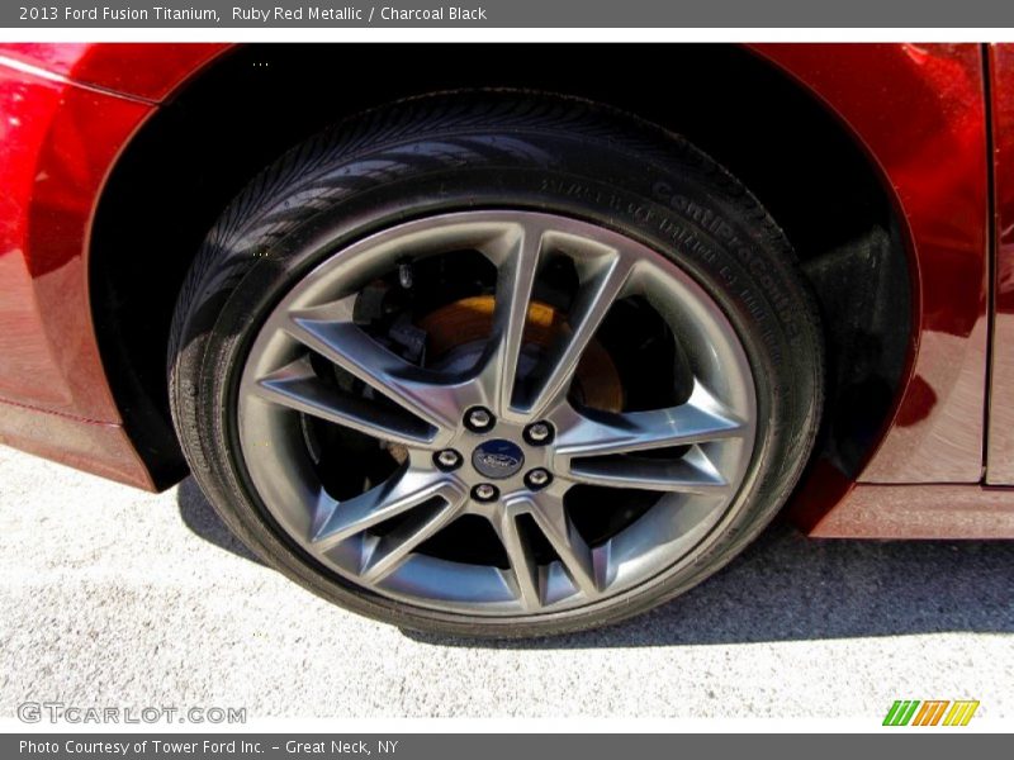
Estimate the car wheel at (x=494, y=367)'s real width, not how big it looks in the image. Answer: Roughly 68.1 centimeters.
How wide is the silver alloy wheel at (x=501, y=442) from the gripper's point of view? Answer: Roughly 54.5 centimeters.
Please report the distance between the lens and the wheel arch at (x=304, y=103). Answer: Roughly 113.3 centimeters.
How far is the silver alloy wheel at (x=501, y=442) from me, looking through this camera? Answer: Roughly 114.2 centimeters.
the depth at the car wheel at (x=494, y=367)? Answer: Roughly 109.9 centimeters.
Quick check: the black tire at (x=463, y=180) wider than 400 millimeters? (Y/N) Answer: Y.
